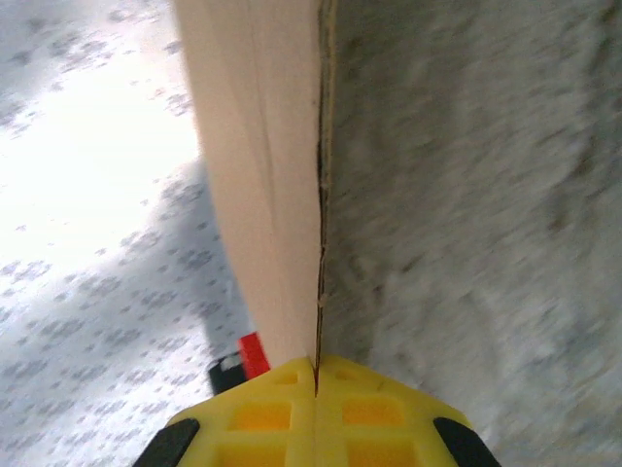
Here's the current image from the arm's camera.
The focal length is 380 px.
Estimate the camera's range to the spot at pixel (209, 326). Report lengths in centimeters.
Around 66cm

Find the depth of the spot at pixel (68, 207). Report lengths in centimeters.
Around 43cm

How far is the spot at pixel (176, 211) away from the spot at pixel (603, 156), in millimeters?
Around 483mm

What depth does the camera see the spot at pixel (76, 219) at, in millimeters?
Around 442mm

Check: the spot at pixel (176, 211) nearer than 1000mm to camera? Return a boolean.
True

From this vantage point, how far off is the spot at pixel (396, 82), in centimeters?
Around 13cm

